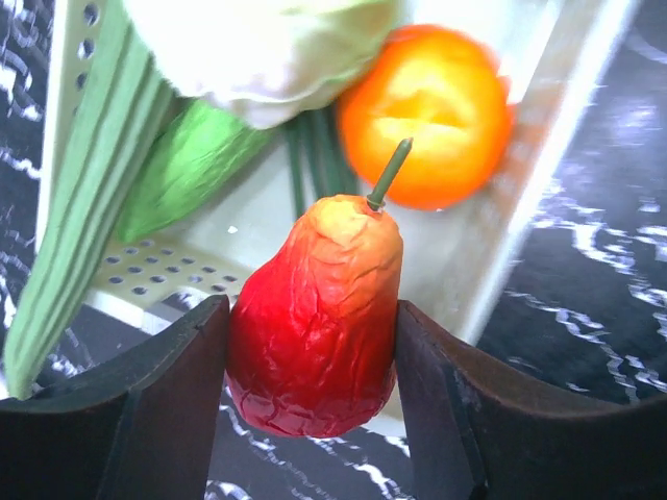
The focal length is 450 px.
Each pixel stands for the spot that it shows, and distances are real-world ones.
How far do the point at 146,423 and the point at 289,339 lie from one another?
5.7 cm

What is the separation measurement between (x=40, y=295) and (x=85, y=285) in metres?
0.02

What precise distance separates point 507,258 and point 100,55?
19.1 cm

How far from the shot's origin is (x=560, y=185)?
23.6 centimetres

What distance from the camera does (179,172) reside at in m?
0.23

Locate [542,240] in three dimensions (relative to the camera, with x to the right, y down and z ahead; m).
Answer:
(0.112, -0.005, 0.245)

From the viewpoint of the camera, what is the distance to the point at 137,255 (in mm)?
251

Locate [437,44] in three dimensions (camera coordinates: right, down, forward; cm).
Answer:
(4.2, -8.4, 18.5)

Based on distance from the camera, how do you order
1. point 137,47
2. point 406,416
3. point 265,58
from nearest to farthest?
1. point 406,416
2. point 265,58
3. point 137,47

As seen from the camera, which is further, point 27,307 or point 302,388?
point 27,307

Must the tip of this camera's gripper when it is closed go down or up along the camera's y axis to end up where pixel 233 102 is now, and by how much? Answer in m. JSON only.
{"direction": "up", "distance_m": 0.071}

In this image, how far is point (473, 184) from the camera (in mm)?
198

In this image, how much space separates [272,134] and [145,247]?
10.2 cm

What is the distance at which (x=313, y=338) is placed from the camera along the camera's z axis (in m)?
0.12

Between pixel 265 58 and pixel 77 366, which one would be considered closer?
pixel 265 58

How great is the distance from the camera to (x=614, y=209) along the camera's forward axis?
0.23m

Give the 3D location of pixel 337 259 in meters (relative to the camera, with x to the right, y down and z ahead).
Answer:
(0.001, 0.003, 0.122)

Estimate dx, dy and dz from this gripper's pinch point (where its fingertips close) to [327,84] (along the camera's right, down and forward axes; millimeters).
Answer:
(6, -78, 12)

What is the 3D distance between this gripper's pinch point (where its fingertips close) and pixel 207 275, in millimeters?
128

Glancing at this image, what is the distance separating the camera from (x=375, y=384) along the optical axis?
131 mm

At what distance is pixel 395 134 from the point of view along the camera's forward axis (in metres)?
0.19

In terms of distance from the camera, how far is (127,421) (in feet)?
0.21

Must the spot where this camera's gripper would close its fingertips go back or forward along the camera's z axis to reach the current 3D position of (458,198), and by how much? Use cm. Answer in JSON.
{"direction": "forward", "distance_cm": 5.4}

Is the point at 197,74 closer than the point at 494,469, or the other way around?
the point at 494,469

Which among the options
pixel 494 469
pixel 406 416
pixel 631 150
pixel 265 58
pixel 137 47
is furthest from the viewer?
pixel 631 150

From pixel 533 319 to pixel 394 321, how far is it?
0.15 metres

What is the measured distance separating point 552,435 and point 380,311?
8.1 centimetres
